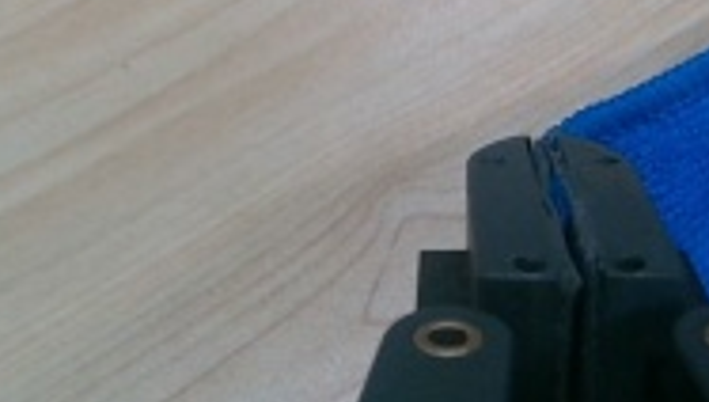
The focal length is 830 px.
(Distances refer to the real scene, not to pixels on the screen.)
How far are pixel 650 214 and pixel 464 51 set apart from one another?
0.262ft

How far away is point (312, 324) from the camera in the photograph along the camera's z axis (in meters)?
0.13

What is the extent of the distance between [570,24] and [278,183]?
0.218 feet

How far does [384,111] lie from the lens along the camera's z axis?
0.15 m

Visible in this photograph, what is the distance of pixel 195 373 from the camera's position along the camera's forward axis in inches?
5.20

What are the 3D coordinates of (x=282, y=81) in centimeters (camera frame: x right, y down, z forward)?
(-1.3, -2.3, 15.7)

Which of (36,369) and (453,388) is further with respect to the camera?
(36,369)

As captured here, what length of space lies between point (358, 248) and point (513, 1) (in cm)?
6.3

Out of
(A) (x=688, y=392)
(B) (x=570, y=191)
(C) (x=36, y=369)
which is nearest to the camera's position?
(A) (x=688, y=392)

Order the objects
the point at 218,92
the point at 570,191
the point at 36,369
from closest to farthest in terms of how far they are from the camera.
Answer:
the point at 570,191 < the point at 36,369 < the point at 218,92

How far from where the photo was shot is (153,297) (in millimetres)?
138

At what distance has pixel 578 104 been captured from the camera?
0.15m

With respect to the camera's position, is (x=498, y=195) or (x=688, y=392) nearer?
(x=688, y=392)

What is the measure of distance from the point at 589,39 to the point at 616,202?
79 millimetres

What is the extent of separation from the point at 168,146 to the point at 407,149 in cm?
4.3

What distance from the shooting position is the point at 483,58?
0.516 ft

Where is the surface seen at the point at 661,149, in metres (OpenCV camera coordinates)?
(0.054, -0.009, 0.139)

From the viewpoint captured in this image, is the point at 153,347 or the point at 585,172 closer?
the point at 585,172

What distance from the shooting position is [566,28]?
0.525 feet

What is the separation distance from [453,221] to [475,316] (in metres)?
0.07

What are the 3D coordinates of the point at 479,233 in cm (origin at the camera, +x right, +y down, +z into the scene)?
(1.3, 0.3, 8.7)

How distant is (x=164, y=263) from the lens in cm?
14.1

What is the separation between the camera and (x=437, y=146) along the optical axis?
0.15m
